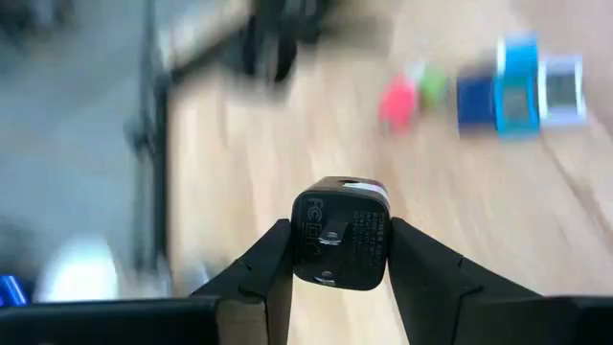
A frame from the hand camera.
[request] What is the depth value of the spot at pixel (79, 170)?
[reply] 2.009 metres
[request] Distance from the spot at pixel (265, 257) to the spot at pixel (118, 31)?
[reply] 3.051 metres
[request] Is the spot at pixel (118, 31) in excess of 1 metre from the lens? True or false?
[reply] true
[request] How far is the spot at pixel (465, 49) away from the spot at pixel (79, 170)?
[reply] 2.358 metres
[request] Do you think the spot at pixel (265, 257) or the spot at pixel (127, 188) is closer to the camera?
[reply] the spot at pixel (265, 257)
